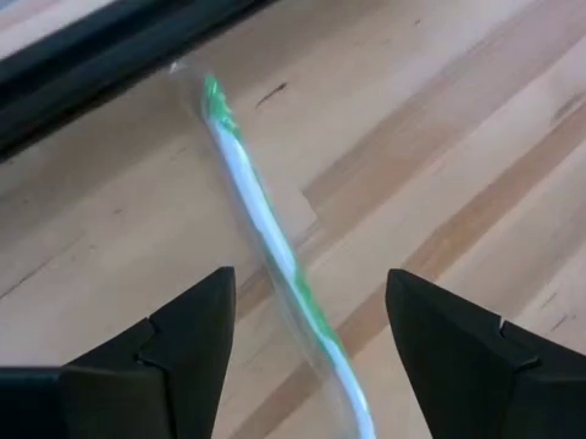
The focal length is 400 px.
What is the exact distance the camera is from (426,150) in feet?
0.576

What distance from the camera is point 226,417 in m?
0.144

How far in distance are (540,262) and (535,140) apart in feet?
0.195

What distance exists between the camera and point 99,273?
0.131 m

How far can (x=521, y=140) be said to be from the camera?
0.193 metres

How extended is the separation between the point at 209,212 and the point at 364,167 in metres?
0.066

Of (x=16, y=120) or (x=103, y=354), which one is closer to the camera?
(x=103, y=354)

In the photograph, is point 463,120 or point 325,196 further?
point 463,120

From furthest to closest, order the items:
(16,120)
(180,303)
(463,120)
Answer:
(463,120), (16,120), (180,303)

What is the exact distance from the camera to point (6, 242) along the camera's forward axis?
0.400 feet

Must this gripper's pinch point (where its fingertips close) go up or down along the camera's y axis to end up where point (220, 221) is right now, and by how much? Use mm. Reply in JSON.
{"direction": "up", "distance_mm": 19}

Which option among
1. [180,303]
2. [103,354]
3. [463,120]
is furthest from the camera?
[463,120]

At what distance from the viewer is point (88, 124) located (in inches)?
5.15

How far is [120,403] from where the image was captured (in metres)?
0.043

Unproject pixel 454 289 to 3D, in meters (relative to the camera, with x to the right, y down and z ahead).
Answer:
(0.072, 0.031, 0.179)

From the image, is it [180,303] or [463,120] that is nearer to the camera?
[180,303]

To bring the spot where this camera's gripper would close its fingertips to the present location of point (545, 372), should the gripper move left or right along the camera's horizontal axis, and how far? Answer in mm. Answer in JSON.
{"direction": "right", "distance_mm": 31}

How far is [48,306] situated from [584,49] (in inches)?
10.66

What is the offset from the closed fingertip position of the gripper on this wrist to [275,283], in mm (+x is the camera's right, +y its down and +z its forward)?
(-12, 5, 42)

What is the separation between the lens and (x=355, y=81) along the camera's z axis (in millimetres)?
165

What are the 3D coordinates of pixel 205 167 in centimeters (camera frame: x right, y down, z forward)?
(-3.2, -1.9, 14.4)

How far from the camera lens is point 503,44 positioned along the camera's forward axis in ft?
0.628

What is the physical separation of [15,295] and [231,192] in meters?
0.079

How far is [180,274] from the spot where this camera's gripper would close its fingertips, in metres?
0.055

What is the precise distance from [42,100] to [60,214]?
0.036 meters

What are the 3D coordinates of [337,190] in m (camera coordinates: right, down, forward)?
(0.018, -0.012, 0.161)

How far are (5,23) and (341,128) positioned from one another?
11.7cm
